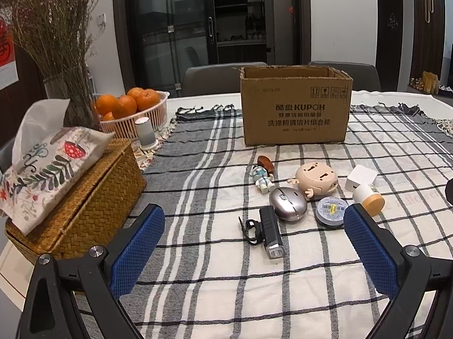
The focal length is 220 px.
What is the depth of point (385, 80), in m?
2.972
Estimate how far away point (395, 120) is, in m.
0.578
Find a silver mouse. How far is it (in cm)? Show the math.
Pixel: (288, 202)
Opposite edges: (269, 203), (307, 205)
Size in pixels = √((307 - 269)² + (205 - 203)²) = 38 px
True size ≈ 5.3 cm
Depth = focal length · true size / size in pixels = 220 · 5.3 / 38 = 30.7 cm
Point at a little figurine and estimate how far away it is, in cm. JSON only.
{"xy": [316, 178], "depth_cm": 32.0}
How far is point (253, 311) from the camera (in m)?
0.181
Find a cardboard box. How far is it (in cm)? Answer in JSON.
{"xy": [290, 105], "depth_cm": 43.0}
